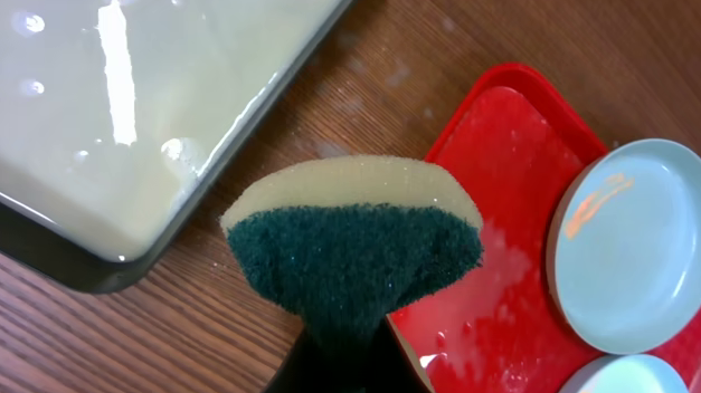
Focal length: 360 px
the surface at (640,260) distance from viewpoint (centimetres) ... 33.7
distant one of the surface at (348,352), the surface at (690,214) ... surface at (690,214)
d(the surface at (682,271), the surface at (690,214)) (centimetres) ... 5.4
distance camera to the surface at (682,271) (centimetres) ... 33.8
